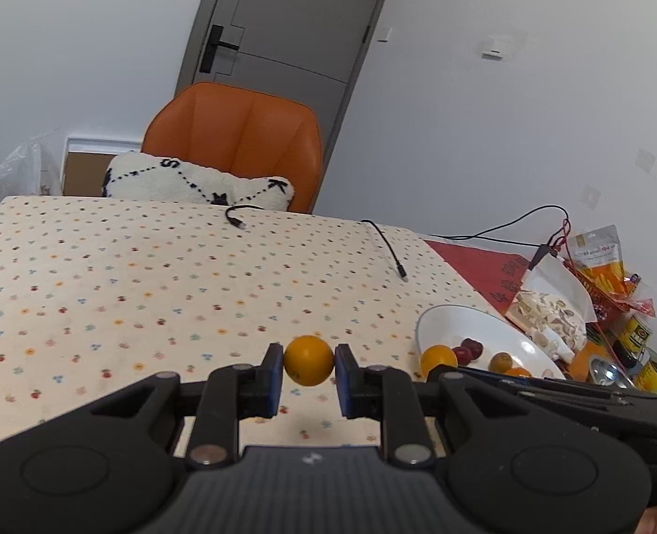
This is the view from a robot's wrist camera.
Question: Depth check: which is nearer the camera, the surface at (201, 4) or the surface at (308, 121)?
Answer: surface at (308, 121)

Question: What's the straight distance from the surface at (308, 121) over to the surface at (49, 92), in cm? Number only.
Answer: 127.1

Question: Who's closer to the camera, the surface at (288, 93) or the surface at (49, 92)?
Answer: surface at (49, 92)

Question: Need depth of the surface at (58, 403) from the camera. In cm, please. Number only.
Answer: 16.2

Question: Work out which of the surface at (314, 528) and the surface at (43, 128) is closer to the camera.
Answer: surface at (314, 528)

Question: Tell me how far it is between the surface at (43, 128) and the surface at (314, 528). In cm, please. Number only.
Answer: 181.5

